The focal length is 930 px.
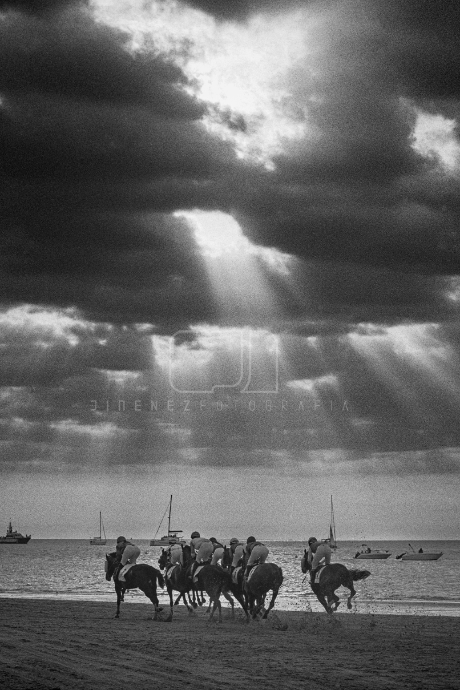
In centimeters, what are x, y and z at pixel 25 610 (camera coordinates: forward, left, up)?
(3161, 702, -917)

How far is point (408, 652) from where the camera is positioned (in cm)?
1923

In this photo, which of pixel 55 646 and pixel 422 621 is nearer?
pixel 55 646

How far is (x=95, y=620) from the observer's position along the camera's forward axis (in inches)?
1093

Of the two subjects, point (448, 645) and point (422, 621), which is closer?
point (448, 645)

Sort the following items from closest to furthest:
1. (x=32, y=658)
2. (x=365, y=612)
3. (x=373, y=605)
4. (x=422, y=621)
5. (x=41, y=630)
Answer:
1. (x=32, y=658)
2. (x=41, y=630)
3. (x=422, y=621)
4. (x=365, y=612)
5. (x=373, y=605)

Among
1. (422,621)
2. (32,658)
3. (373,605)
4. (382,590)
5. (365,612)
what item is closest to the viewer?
(32,658)

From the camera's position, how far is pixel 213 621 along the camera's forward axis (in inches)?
1081

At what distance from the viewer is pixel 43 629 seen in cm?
2392

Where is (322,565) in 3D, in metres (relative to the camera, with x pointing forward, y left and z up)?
(27.24, -2.74, -6.51)

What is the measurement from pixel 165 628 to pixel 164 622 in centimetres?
246

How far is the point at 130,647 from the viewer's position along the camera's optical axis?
778 inches

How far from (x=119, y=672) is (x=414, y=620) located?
50.1 ft

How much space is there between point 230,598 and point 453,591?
3225 centimetres

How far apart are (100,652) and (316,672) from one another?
507cm

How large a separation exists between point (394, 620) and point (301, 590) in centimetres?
2452

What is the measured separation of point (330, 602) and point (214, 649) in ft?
27.5

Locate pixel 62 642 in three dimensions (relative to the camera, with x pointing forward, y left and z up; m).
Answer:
(20.41, 3.72, -6.63)

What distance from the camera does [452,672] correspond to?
53.1 ft

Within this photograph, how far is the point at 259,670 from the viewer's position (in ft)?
53.6

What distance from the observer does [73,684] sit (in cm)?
1452

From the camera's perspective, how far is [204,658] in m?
18.1

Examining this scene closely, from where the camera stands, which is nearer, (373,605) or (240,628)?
(240,628)
